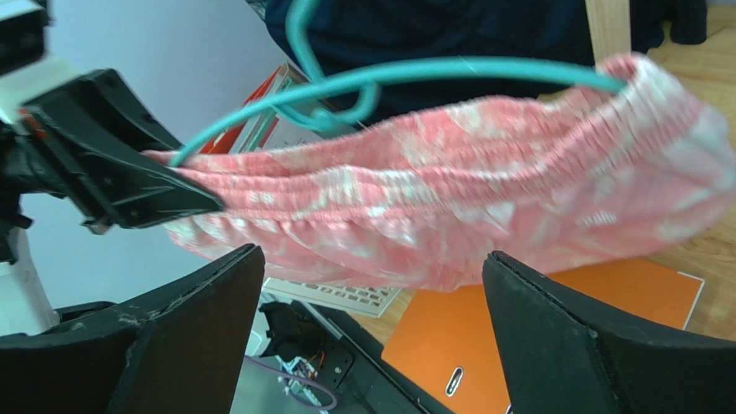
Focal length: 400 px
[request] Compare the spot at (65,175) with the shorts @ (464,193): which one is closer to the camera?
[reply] The shorts @ (464,193).
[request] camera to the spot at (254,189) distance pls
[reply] 10.3in.
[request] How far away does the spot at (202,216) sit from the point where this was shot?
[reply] 11.6in.
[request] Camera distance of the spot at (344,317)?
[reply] 29.9in.
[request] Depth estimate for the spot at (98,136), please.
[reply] 10.1in.
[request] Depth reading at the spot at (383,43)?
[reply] 20.1in.
